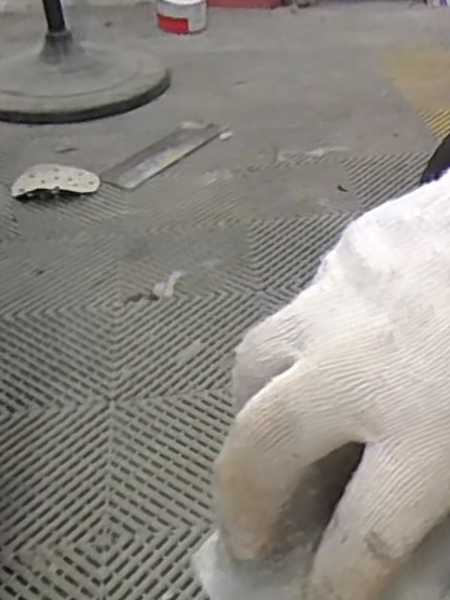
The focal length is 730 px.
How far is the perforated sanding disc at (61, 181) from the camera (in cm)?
125.7
